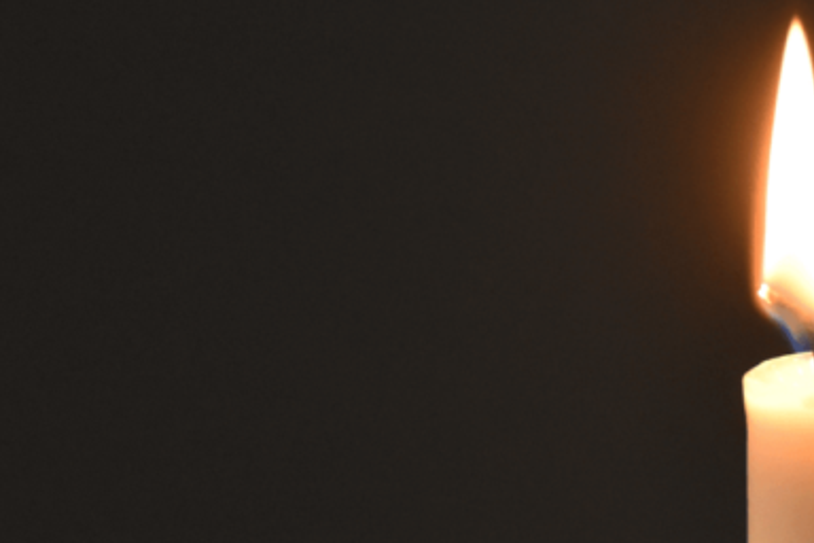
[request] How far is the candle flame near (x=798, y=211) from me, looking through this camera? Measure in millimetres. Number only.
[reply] 480
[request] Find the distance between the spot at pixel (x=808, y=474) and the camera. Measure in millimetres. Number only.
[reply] 466
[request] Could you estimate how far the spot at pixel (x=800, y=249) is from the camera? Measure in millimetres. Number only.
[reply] 477
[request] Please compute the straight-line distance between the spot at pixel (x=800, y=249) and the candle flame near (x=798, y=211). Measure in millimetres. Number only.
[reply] 6
